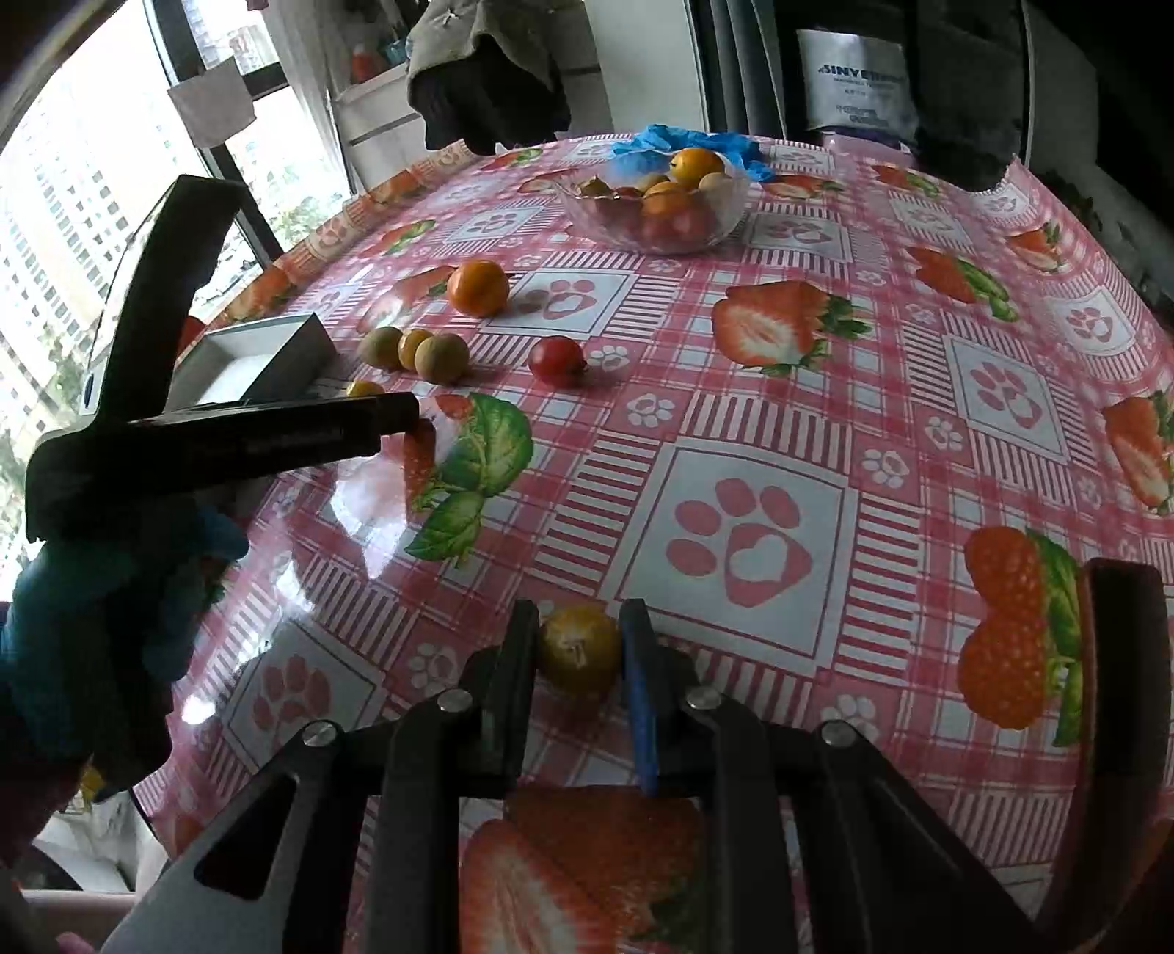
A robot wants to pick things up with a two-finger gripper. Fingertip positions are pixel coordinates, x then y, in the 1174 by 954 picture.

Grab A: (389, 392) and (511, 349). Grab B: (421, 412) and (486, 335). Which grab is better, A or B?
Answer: A

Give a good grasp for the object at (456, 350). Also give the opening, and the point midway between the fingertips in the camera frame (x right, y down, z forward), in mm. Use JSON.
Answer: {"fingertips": [[394, 388], [505, 352]], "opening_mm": 61, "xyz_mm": [-63, -65, 210]}

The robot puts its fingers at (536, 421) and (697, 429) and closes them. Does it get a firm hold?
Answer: No

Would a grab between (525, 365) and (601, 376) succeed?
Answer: Yes

